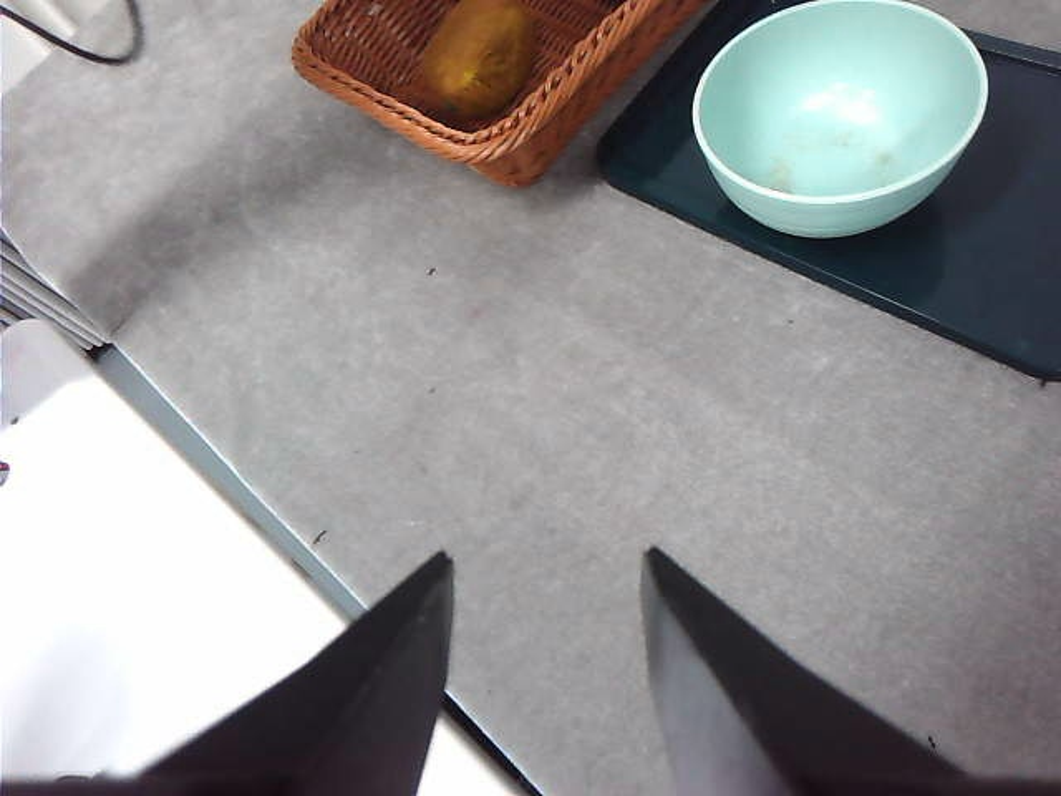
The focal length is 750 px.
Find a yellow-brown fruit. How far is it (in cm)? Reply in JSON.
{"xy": [476, 55], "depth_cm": 41.9}
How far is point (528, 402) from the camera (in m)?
0.370
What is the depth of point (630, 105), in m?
0.435
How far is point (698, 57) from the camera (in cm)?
43.8
